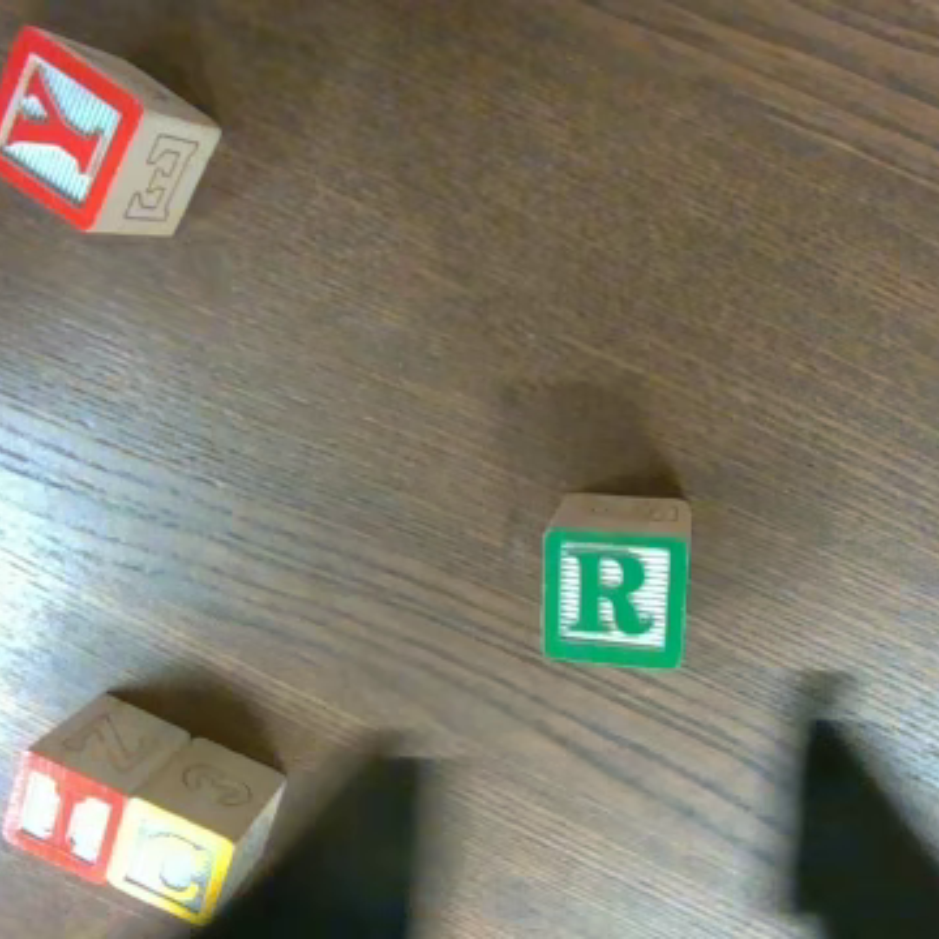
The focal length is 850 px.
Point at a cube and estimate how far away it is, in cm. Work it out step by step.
Location: (110, 744)
Endpoints: (32, 749), (124, 803)
Span in pixels = √((124 - 32)² + (803 - 749)²) = 107 px
True span ≈ 2.8 cm
Depth = focal length × true span / span in pixels = 850 × 2.8 / 107 = 22.2 cm
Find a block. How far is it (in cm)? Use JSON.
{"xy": [92, 142], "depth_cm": 17.1}
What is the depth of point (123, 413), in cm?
21.8
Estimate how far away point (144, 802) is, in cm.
21.1
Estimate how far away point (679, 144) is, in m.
0.18
